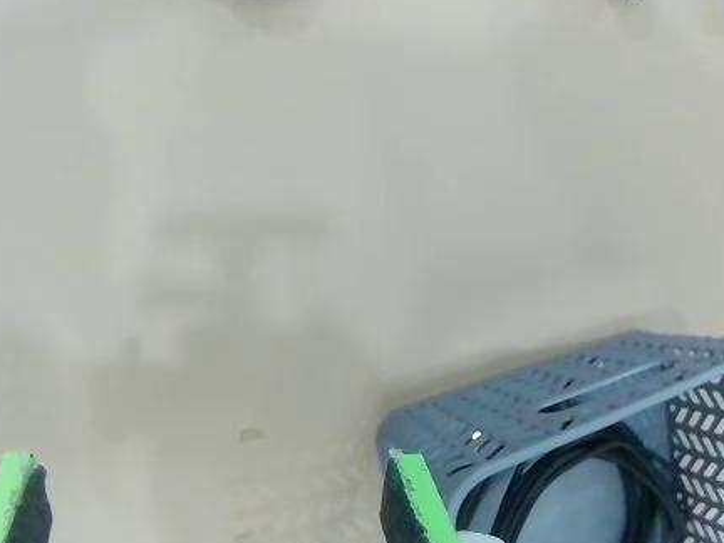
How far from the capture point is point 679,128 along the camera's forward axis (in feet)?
1.198

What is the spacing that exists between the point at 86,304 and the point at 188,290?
5.5 centimetres

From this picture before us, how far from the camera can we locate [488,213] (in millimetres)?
337

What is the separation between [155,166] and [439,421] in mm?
192

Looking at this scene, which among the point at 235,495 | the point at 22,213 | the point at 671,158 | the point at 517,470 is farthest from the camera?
the point at 671,158

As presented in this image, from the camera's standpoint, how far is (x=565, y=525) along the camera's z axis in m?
0.357

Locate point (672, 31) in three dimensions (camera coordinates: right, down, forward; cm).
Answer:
(21.3, -17.0, 36.3)

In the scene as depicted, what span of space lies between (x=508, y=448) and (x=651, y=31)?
0.301 metres

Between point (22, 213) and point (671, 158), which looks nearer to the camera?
point (22, 213)

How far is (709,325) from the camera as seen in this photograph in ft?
1.234

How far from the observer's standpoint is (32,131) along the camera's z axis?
0.284 metres

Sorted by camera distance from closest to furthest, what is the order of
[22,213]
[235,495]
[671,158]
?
1. [22,213]
2. [235,495]
3. [671,158]

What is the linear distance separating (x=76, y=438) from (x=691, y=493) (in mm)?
390

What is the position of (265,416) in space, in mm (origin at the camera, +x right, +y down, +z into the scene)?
(-51, 76, 313)

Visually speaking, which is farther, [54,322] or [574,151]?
[574,151]

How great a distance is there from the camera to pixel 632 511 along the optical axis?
1.213ft

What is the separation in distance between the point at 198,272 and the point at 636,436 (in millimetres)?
289

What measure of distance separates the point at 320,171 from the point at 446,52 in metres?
0.100

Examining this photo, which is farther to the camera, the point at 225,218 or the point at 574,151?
the point at 574,151

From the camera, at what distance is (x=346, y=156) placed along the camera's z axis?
12.56 inches

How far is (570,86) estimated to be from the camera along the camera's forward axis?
1.136ft

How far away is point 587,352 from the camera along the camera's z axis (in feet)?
1.110

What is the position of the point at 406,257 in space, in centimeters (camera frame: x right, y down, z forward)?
(2.4, -0.8, 32.8)
